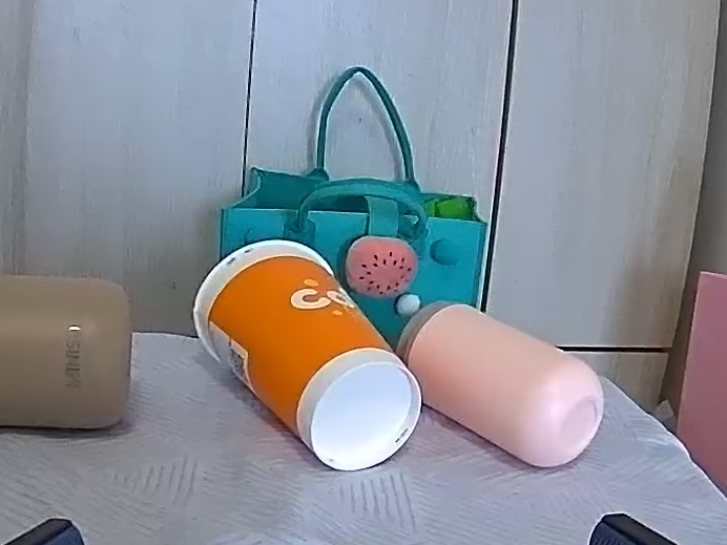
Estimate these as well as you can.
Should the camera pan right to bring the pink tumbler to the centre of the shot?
yes

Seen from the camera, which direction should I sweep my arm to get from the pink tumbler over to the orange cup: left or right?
left

